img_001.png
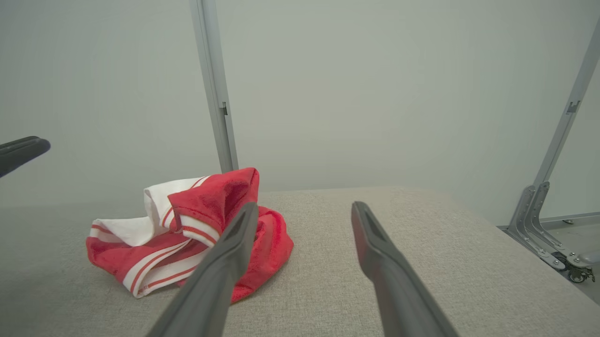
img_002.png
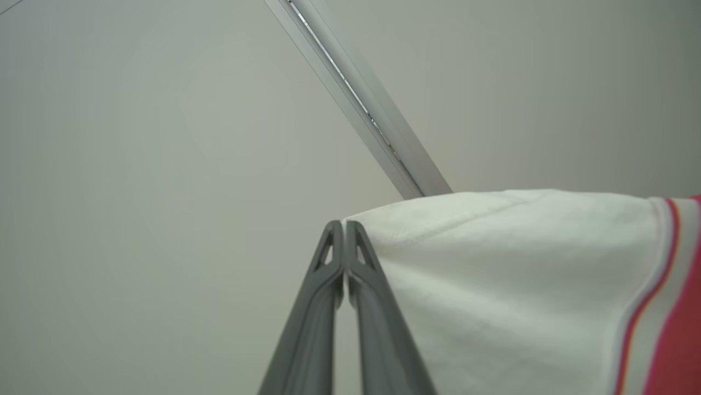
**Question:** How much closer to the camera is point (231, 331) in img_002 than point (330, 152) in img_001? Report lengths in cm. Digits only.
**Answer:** 32.2

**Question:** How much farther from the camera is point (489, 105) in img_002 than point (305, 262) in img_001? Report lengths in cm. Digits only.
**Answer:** 17.8

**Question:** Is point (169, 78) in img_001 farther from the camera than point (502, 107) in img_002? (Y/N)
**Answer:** Y.

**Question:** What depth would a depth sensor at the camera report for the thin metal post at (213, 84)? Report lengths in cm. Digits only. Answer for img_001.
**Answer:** 62.3

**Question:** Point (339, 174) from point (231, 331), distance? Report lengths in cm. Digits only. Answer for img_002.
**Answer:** 27.3

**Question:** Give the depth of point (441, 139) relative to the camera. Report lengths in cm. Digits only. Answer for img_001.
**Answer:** 67.7

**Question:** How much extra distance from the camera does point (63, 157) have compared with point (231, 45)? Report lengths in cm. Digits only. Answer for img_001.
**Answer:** 11.6

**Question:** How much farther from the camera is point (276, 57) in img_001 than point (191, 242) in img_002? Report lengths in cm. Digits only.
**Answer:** 22.4

